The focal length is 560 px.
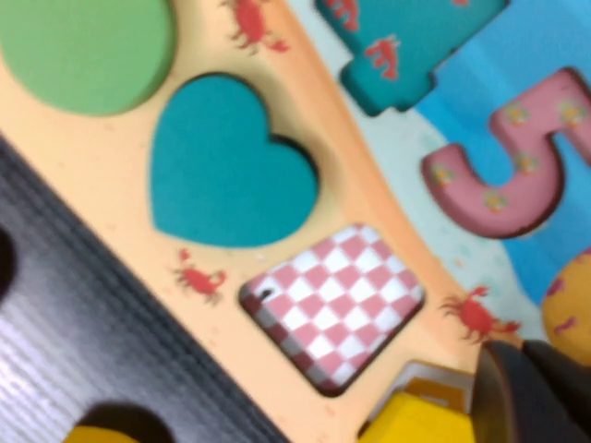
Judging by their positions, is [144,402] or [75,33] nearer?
[75,33]

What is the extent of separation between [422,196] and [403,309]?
1.06 inches

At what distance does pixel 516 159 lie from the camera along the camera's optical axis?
0.386 feet

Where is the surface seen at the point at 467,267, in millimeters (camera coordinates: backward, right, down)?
(-122, 39, 9)

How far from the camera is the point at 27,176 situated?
4.91 inches

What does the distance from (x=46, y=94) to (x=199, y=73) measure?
3.0 centimetres

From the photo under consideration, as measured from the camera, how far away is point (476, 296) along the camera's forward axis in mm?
123

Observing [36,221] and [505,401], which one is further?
[36,221]

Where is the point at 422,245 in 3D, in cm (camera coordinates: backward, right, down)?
(-12.0, 2.9, 0.4)

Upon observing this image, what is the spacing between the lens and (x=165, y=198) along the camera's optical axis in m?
0.116

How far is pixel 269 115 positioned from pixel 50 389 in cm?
8.4

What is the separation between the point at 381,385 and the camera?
128mm

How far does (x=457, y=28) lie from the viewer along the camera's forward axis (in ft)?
0.374

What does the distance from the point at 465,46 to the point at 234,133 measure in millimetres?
50

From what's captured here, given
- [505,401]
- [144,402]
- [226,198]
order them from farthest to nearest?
1. [144,402]
2. [226,198]
3. [505,401]

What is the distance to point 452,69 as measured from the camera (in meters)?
0.115

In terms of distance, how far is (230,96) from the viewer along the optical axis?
11.1cm

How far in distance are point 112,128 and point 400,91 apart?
0.060 metres

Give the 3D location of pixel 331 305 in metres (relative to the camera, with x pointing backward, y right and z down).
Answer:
(-0.127, 0.010, 0.018)

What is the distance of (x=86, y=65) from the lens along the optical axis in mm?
108

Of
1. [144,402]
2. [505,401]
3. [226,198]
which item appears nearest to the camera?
[505,401]

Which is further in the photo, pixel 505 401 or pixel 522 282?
pixel 522 282
